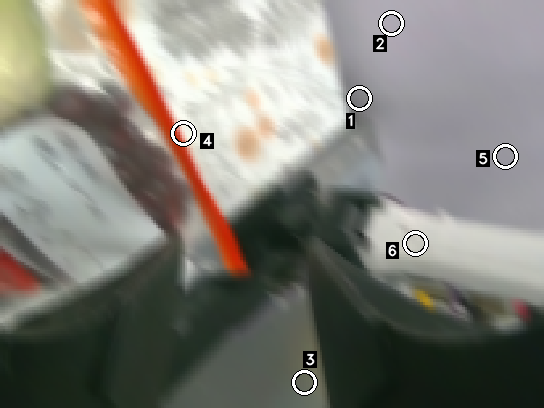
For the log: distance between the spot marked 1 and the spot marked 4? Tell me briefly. 364 millimeters or so.
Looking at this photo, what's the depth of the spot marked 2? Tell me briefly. Approximately 574 millimeters.
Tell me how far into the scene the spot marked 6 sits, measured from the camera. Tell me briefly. Depth: 377 millimeters.
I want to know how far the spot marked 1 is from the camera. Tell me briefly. It's about 666 millimeters away.
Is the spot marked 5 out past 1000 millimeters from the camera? Nope.
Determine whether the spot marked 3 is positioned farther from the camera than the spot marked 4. Yep.
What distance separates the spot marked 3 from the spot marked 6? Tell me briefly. Approximately 316 millimeters.
